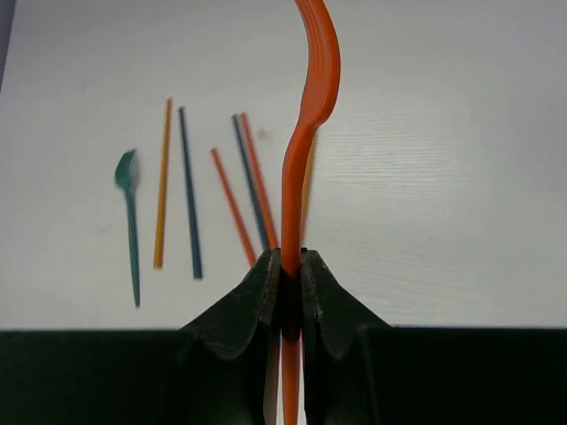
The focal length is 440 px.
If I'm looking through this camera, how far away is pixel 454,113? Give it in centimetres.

roughly 33.8 cm

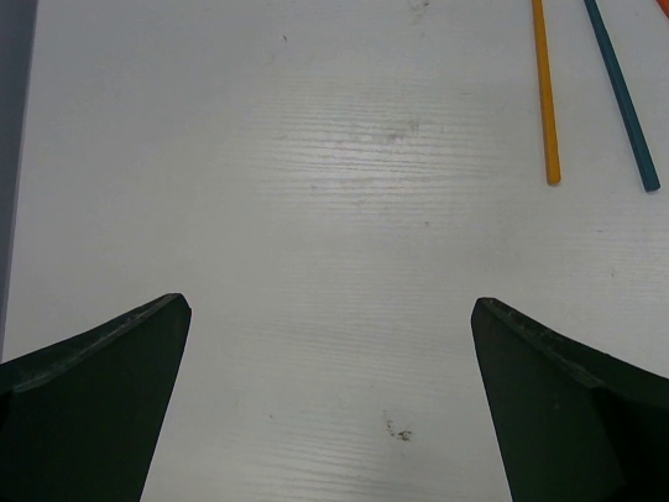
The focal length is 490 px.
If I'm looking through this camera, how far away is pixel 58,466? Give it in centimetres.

roughly 8.6 cm

